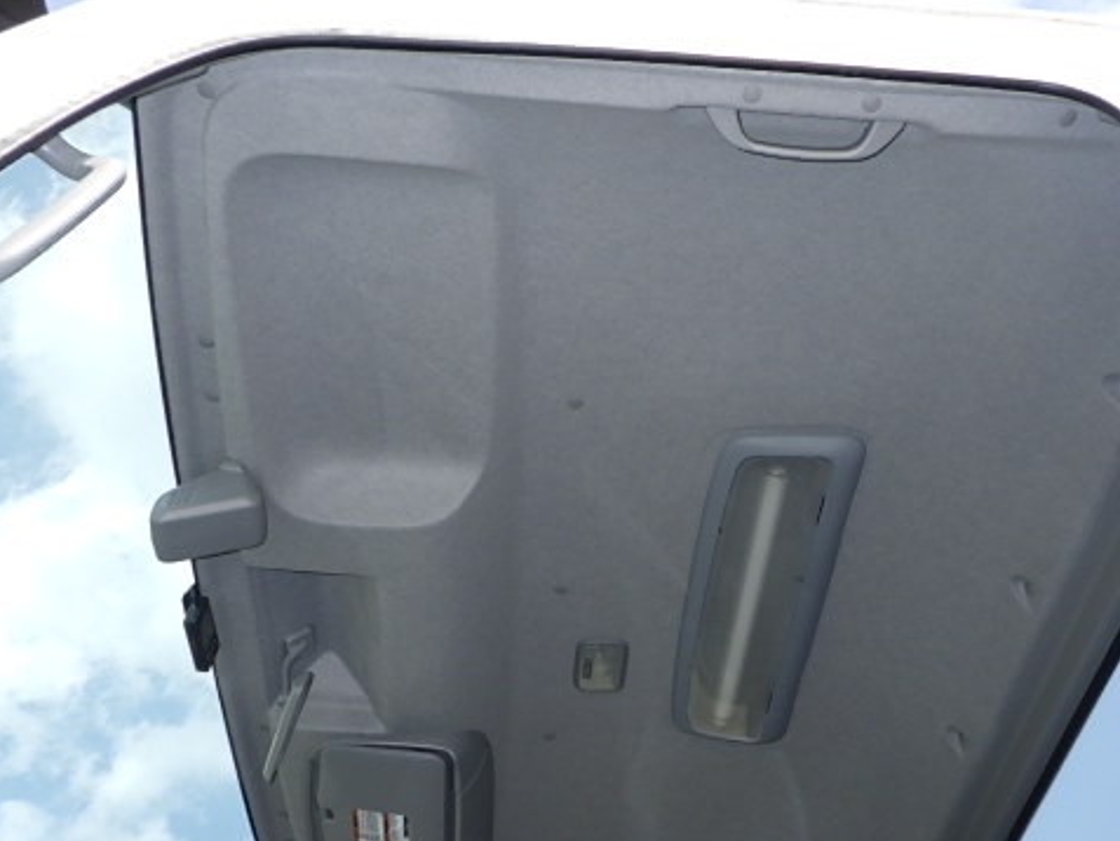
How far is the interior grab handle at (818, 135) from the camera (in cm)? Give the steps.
Opposite edges: (710, 120), (899, 134)
Actual size: about 15.9 cm
Size in the image = sqrt((899 - 710)^2 + (134 - 120)^2) = 190 px
Focal length: about 1220 px
Depth = focal length * actual size / size in the image = 1220 * 15.9 / 190 = 102.1 cm
